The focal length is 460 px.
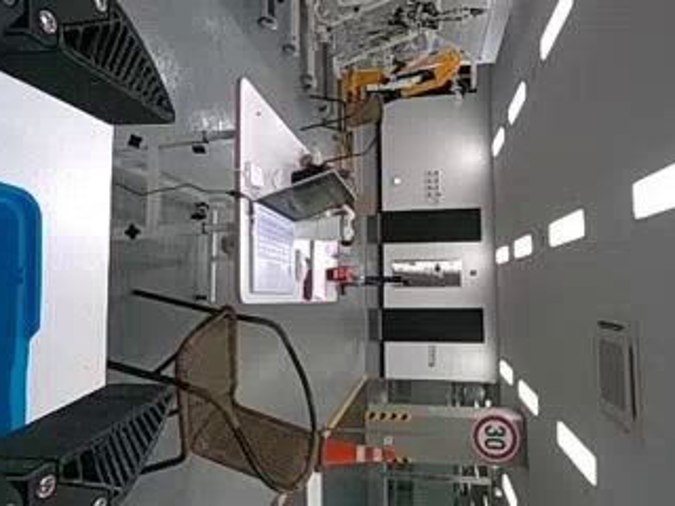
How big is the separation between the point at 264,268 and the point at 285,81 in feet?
9.936

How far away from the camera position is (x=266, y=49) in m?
3.438

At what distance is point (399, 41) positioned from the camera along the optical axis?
4795 millimetres

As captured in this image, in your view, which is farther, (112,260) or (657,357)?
(657,357)

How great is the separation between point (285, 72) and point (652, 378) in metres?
3.605

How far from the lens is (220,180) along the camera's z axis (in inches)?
104.27

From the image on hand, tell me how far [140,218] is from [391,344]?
7292mm

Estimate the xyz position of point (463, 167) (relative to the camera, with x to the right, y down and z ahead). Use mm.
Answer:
(2286, -1559, 8313)

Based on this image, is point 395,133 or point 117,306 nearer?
point 117,306

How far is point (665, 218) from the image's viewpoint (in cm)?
294.9

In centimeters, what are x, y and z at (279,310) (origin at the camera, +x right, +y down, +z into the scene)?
(-47.3, 47.3, 374.9)

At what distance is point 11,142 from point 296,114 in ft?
12.831

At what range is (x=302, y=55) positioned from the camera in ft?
14.160

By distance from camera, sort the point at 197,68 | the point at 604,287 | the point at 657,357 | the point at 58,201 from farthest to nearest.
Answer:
the point at 604,287 > the point at 657,357 > the point at 197,68 > the point at 58,201

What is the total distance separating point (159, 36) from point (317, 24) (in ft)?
9.824

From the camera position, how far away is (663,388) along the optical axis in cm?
292.4

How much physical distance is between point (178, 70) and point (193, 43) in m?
0.245

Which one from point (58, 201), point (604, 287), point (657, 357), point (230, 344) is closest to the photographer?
point (58, 201)

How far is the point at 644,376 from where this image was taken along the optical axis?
3.177 meters

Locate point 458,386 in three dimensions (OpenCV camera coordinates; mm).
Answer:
(2232, 2467, 8403)

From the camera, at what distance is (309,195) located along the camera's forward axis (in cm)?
130.3

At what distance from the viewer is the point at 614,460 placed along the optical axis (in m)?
3.618

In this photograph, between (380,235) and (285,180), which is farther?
(380,235)
